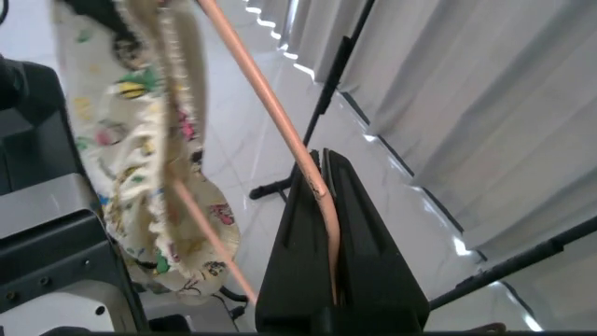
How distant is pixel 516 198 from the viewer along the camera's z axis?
1276 mm

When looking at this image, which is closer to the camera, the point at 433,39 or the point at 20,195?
the point at 20,195

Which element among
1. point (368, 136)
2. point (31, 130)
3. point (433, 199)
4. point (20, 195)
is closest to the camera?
point (20, 195)

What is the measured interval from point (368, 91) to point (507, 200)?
949 mm

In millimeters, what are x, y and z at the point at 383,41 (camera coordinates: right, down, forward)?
(484, -700, 1637)

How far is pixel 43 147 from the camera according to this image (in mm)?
348

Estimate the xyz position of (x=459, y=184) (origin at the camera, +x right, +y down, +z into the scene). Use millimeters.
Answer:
(815, 74, 1483)

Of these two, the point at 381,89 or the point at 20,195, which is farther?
the point at 381,89

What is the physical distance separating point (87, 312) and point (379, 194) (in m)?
1.422

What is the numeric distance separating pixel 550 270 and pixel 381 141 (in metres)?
0.976

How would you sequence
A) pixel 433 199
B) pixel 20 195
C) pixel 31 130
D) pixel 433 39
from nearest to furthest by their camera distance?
1. pixel 20 195
2. pixel 31 130
3. pixel 433 39
4. pixel 433 199

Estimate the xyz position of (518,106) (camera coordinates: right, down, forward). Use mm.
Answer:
(892, -250, 1185)

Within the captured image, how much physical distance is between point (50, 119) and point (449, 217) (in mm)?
1632

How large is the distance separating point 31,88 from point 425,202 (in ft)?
5.300

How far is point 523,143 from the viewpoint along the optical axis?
1.206m

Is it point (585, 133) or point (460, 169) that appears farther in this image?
point (460, 169)

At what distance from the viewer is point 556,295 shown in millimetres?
1197

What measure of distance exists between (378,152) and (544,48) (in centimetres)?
87.2

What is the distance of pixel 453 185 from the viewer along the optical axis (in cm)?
150.6

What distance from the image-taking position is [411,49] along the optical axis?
1449mm

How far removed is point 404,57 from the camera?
58.92 inches

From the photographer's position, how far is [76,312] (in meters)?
0.265

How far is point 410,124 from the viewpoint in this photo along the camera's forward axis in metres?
1.645
